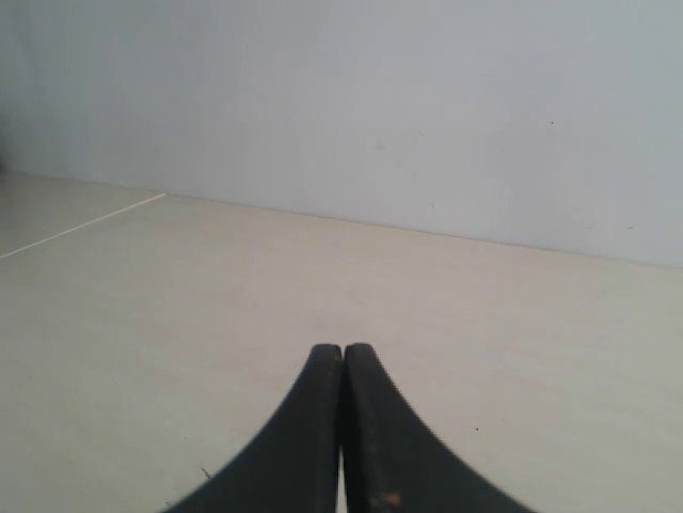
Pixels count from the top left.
Depth reading at pixel (422, 34)?
[A] 68 cm
[B] 218 cm
[C] 121 cm
Answer: A
Of the two, pixel (317, 305) and pixel (31, 477), which one is farther back?
[A] pixel (31, 477)
[B] pixel (317, 305)
Answer: B
What is the depth value of pixel (562, 170)?
[A] 31 cm
[B] 285 cm
[C] 65 cm
[D] 136 cm
Answer: C
